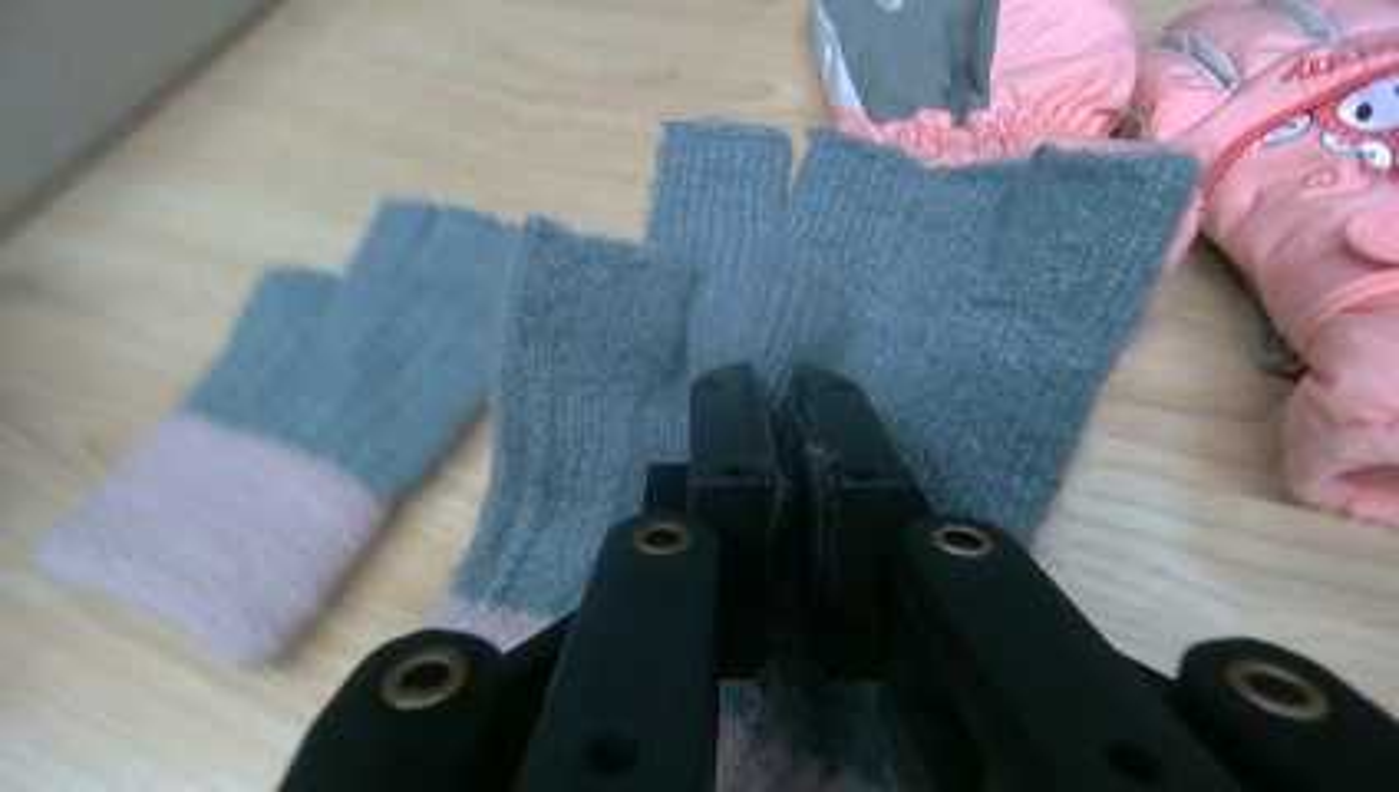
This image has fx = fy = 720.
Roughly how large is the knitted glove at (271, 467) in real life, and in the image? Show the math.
Physical size ≈ 15.0 cm
Edges: (153, 609), (479, 220)
Size in the image = √((479 − 153)² + (609 − 220)²) = 508 px
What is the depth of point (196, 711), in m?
0.18
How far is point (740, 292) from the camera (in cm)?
13.4
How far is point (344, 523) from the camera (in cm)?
18.9
